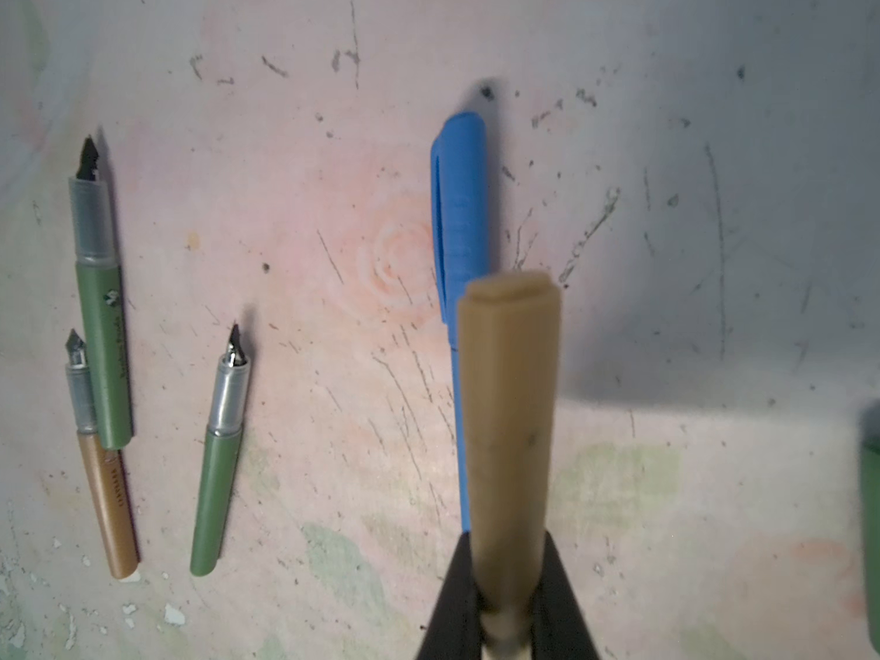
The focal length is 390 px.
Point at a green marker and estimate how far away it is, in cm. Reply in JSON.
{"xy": [92, 216], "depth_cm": 14.9}
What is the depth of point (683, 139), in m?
0.098
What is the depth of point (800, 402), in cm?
10.4
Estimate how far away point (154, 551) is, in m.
0.204
